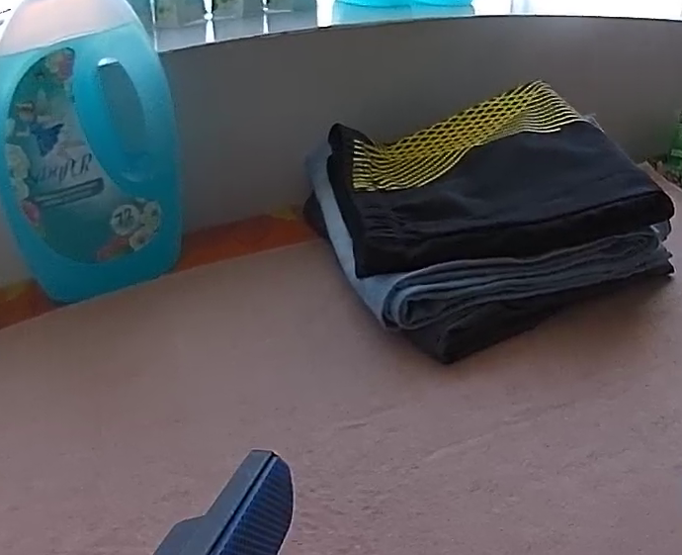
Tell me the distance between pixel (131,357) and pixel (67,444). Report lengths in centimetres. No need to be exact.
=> Close to 9 cm.
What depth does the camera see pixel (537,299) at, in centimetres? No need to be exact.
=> The camera is 41 cm from pixel (537,299).
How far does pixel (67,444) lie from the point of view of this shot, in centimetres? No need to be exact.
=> 36 cm, roughly.
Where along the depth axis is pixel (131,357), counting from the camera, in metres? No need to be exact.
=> Pixel (131,357) sits about 0.42 m away.
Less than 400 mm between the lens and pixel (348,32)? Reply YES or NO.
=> NO
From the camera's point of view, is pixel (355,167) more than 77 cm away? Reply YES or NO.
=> NO
